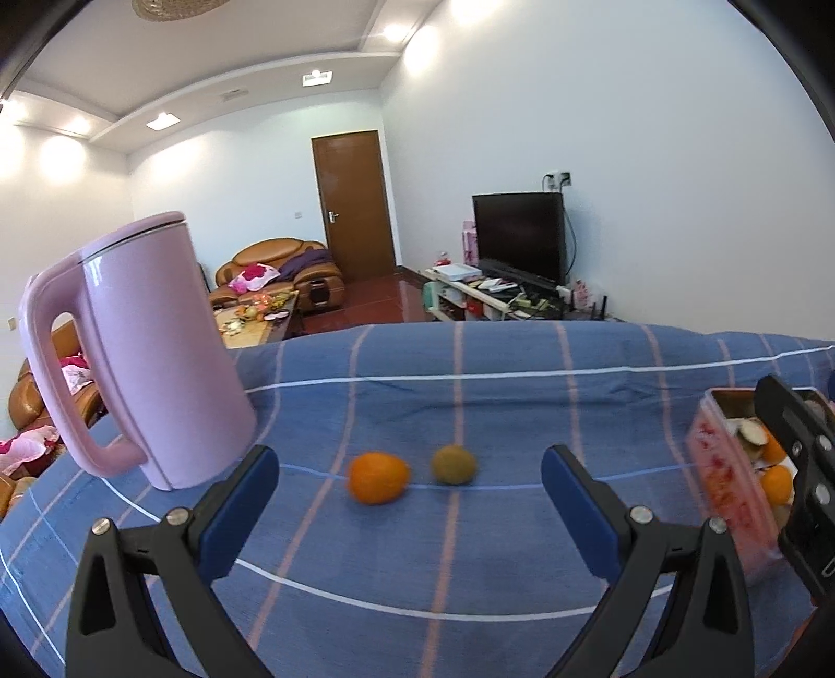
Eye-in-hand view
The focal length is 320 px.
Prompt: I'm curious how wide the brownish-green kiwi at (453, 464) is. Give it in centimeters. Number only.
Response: 3.1

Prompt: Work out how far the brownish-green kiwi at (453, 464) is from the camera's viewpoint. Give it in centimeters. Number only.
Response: 19.7

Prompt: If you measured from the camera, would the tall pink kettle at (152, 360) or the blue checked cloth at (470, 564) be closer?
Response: blue checked cloth

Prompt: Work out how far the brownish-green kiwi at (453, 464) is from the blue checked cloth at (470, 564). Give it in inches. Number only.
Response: 2.6

